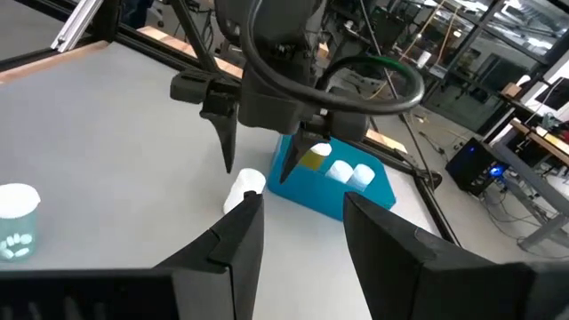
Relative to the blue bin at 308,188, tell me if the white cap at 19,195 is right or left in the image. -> left
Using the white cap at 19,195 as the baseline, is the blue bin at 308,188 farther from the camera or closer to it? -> farther
